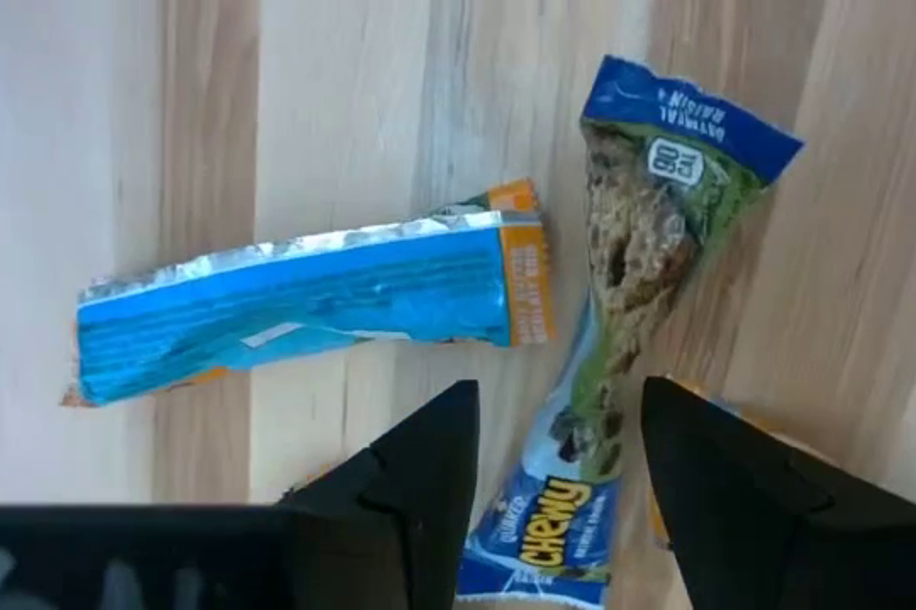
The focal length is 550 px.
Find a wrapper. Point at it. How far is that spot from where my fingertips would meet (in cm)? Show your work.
Where the fingertips would meet: pixel (565, 406), depth ≈ 11.0 cm
Wrapper: pixel (433, 278), depth ≈ 12.0 cm
Ahead = object depth - fingertip depth = 12.0 - 11.0 = 1.0 cm
Right of the fingertips ≈ -2.8 cm
Down from the fingertips ≈ -2.6 cm
Total distance = sqrt(ahead^2 + right^2 + down^2) = sqrt(1.0^2 + (-2.8)^2 + (-2.6)^2) = 3.9 cm
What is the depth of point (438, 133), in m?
0.13
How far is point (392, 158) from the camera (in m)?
0.14
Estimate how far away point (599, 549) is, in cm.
13.6
